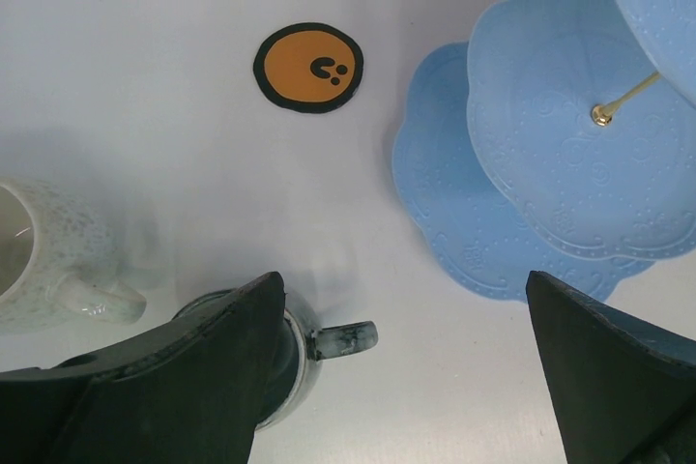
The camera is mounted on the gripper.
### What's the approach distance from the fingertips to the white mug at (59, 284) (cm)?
Looks like 4.2 centimetres.

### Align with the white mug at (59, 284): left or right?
It's left for the white mug at (59, 284).

